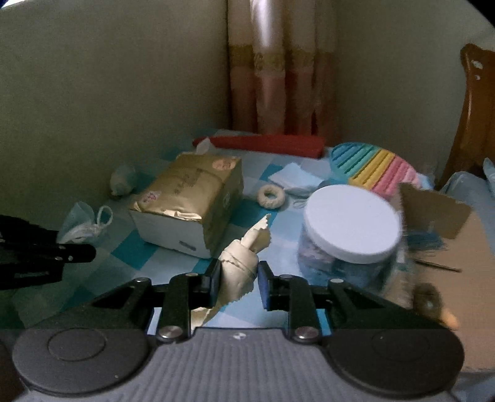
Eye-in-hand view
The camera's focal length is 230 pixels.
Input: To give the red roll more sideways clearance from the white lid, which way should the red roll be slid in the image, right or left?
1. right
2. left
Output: 2
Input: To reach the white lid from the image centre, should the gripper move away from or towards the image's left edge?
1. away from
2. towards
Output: 1
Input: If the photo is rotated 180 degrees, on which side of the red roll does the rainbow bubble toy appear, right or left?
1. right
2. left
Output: 2
